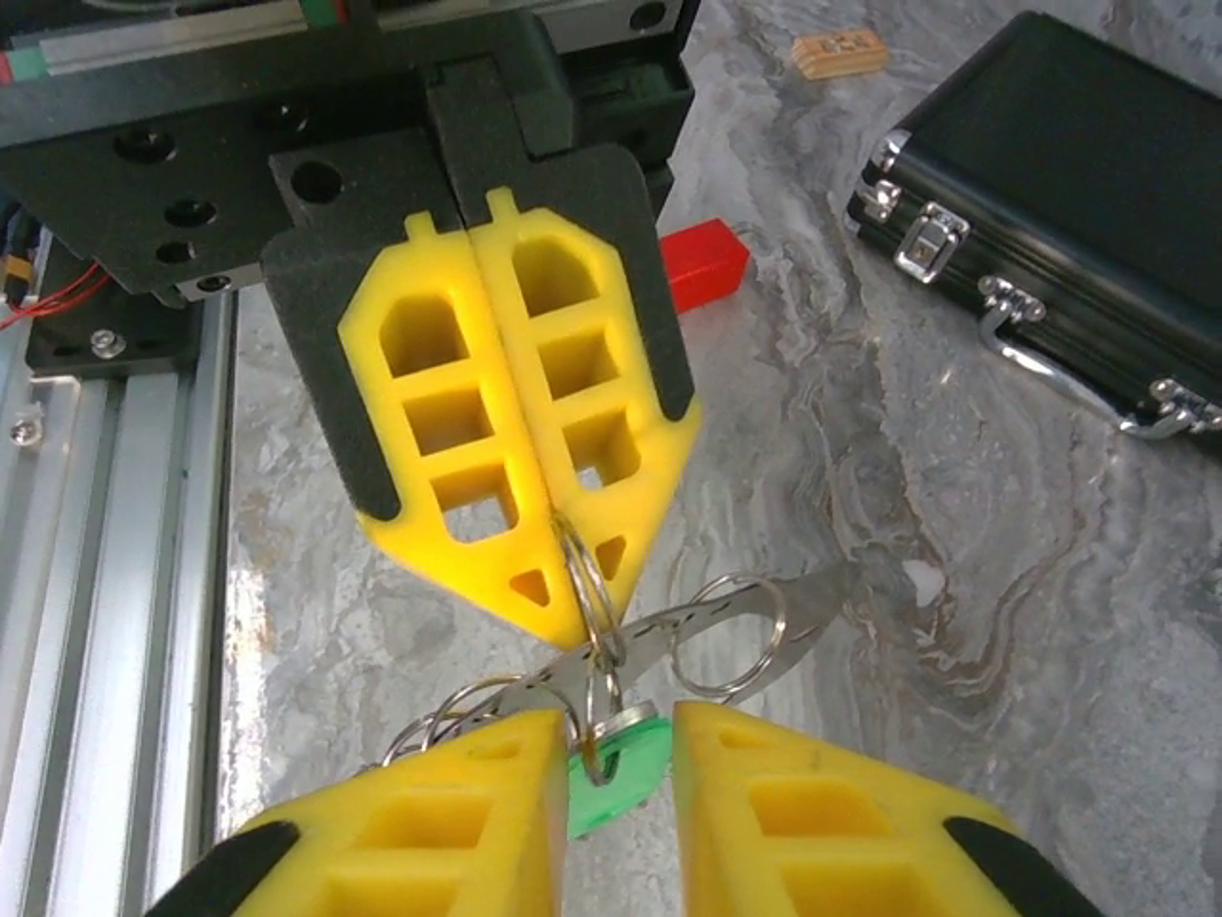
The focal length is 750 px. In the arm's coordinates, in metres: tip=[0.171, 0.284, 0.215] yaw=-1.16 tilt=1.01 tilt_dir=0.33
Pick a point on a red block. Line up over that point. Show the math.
Red block: pixel (701, 256)
Spot straight below the gripper: (550, 865)
Offset right in the picture ≈ 0.065 m
Offset up in the picture ≈ 0.266 m
Picture right, in the arm's axes = (cos(yaw), sin(yaw)) = (cos(-1.16), sin(-1.16)) = (0.399, -0.917)
Picture up, in the arm's axes = (-sin(yaw), cos(yaw)) = (0.917, 0.399)
Move = offset right · picture right + offset up · picture up = 0.065 · (0.399, -0.917) + 0.266 · (0.917, 0.399) = (0.270, 0.047) m
Goal = tip + move = (0.171, 0.284) + (0.270, 0.047) = (0.441, 0.331) m
Length of the move = √(0.270² + 0.047²) = 0.274 m
Lined up to begin with (within 0.02 m)? 0.274 ≥ 0.02, so no
